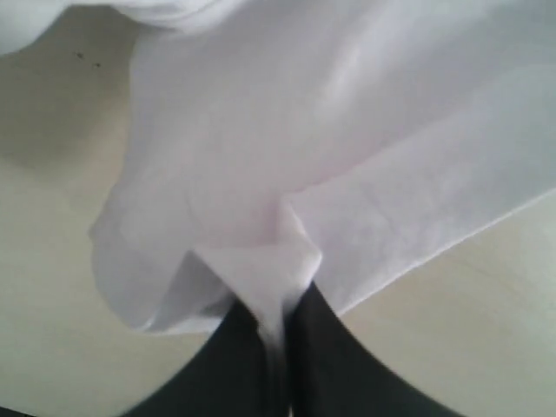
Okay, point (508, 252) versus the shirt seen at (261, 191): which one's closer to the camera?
shirt seen at (261, 191)
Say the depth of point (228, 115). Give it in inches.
6.2
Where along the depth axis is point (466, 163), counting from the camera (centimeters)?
17.8
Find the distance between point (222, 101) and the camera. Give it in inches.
6.1
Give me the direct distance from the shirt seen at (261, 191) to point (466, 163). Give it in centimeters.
8.6
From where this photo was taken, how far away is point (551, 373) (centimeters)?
26.4
